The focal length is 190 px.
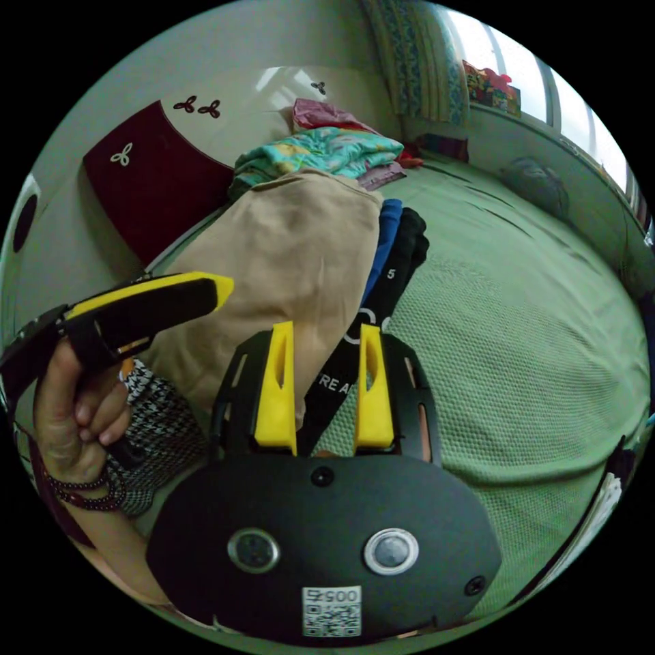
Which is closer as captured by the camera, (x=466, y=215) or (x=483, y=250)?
(x=483, y=250)

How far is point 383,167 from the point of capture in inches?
20.73

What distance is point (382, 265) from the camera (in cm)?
19.7

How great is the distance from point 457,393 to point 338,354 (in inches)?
6.34

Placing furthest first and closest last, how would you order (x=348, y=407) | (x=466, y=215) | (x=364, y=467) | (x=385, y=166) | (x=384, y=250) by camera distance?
1. (x=385, y=166)
2. (x=466, y=215)
3. (x=348, y=407)
4. (x=384, y=250)
5. (x=364, y=467)

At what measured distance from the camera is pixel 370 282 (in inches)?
7.68

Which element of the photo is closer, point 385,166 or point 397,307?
point 397,307

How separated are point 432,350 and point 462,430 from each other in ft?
0.368

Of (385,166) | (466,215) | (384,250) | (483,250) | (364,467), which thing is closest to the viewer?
(364,467)

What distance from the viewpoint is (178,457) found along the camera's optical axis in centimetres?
48.7

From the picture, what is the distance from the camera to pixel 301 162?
1.204 feet

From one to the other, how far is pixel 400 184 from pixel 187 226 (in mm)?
806

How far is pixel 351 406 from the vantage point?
0.738ft

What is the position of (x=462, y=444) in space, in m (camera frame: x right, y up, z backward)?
(0.160, -0.135, -0.171)

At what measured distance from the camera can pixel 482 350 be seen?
217mm

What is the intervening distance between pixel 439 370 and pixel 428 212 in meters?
0.450

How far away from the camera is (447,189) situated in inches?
20.08

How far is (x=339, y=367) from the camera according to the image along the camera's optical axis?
0.632 feet

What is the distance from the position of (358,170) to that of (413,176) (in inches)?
13.45

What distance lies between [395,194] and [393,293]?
52.7cm

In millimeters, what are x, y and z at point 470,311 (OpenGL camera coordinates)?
(220, 32, -249)

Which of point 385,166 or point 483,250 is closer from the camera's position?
point 483,250

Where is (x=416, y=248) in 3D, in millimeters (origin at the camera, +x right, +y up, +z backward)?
(110, 104, -213)
